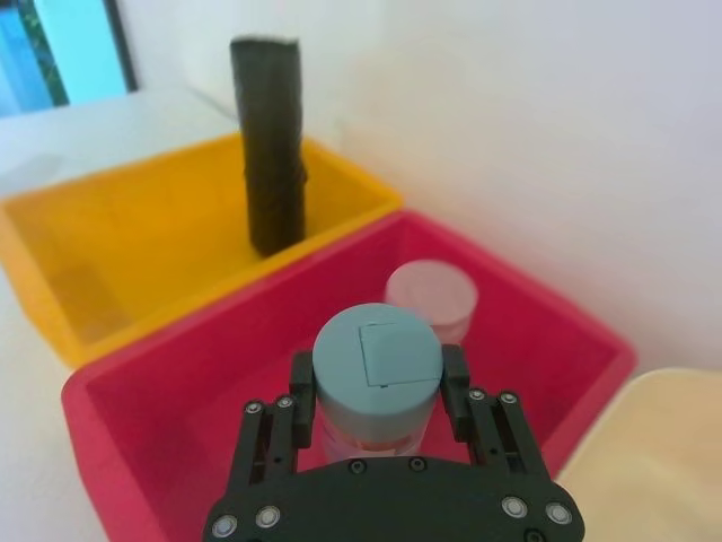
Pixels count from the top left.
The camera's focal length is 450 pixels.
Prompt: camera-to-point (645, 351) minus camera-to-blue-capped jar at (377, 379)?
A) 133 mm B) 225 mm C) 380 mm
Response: A

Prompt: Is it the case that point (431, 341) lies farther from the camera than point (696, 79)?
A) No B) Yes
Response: A

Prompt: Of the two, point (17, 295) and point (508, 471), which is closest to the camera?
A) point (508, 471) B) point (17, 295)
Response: A

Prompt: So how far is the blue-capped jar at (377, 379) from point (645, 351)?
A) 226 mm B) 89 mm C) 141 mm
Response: A

